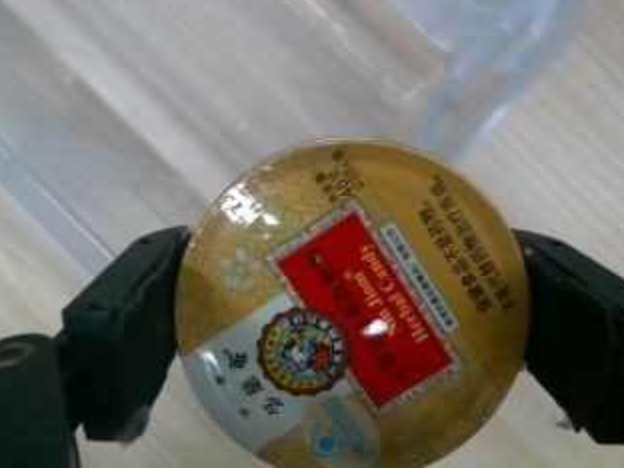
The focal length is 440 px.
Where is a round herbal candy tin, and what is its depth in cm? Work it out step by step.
Position in the image: (353, 293)
Endpoints: (177, 303), (529, 303)
Apparent size = 529 - 177 = 352 px
Physical size: about 6.2 cm
Distance = focal length * physical size / apparent size = 440 * 6.2 / 352 = 7.8 cm
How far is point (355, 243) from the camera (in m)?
0.073
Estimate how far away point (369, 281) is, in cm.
7.3
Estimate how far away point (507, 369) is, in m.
0.076
